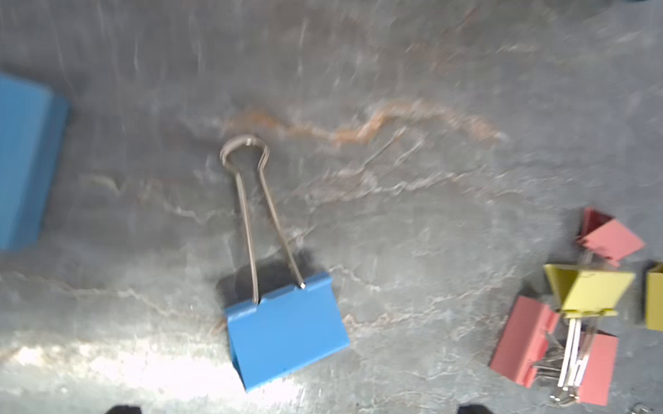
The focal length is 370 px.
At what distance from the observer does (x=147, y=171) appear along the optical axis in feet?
0.474

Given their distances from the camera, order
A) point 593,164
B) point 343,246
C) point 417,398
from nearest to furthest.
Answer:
1. point 343,246
2. point 417,398
3. point 593,164

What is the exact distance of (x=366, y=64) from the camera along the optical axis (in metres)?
0.190

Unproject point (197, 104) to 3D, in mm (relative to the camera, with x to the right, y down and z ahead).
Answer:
(-56, -40, 152)

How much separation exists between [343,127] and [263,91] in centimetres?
4.4

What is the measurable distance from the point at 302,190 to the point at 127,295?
0.088 m

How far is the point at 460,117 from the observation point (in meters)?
0.226

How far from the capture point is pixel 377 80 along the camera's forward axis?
19.5cm

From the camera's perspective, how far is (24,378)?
5.11 inches

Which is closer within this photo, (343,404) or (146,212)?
(146,212)

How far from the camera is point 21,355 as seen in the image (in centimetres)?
12.9

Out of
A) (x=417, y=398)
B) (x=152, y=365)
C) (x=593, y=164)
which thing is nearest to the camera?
(x=152, y=365)

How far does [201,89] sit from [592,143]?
27.9 centimetres

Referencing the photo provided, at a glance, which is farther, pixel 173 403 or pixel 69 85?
pixel 173 403

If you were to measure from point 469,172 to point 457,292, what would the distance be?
0.228 feet

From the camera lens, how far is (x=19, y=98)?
11.0cm

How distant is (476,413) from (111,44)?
160 mm

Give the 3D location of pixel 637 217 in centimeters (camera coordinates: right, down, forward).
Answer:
(24.8, 0.8, 33.8)

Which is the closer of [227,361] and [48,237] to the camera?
[48,237]

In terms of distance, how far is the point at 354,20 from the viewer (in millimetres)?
185

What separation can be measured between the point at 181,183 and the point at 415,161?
0.125 m

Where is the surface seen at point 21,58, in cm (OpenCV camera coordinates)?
(-10.8, -4.9, 12.0)

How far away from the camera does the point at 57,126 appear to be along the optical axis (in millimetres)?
120
